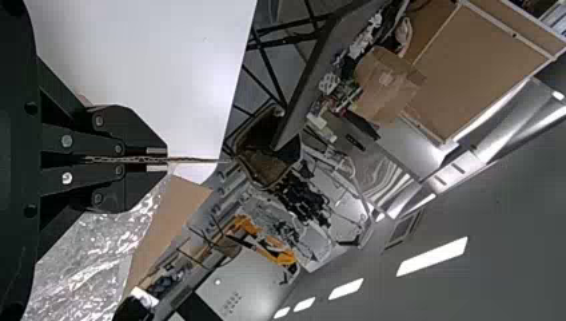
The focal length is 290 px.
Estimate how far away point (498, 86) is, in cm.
265.0
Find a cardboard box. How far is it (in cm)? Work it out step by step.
Position in the image: (390, 79)
Edge pixels: (360, 115), (401, 59)
Apparent span = sqrt((401 - 360)**2 + (115 - 59)**2) = 69 px
Real span ~ 36.7 cm
Distance from the camera = focal length * real span / apparent span = 290 * 36.7 / 69 = 154.2 cm
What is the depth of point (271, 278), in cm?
974.3
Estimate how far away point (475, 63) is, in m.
2.67
